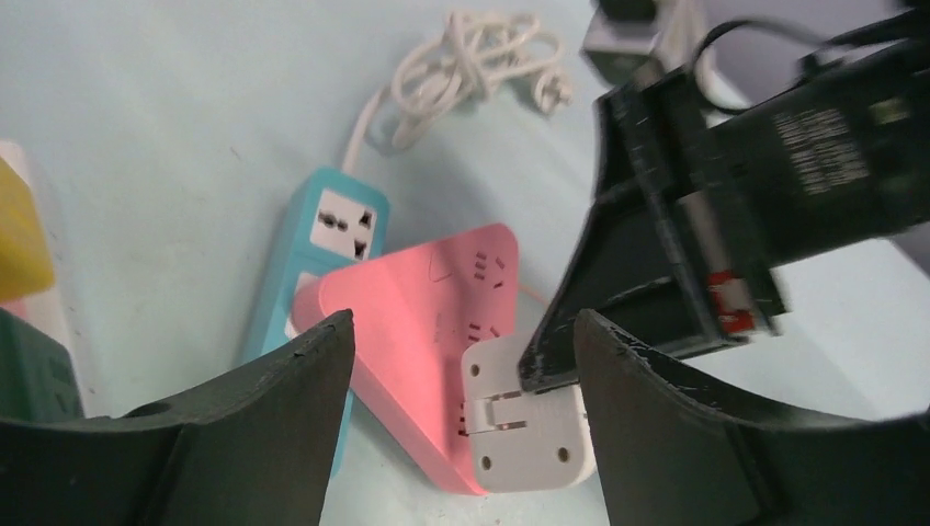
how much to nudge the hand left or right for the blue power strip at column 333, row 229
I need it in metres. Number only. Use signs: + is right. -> -0.071
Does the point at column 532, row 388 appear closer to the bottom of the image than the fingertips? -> yes
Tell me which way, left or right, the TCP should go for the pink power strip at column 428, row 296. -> left
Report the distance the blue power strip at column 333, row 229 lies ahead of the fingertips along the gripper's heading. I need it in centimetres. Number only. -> 9.7
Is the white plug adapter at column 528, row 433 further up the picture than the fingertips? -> no
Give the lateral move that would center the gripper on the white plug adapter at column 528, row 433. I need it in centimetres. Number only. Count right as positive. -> 2.6
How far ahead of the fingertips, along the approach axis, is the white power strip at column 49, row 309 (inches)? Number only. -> 1.5
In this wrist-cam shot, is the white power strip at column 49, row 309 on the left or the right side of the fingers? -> left
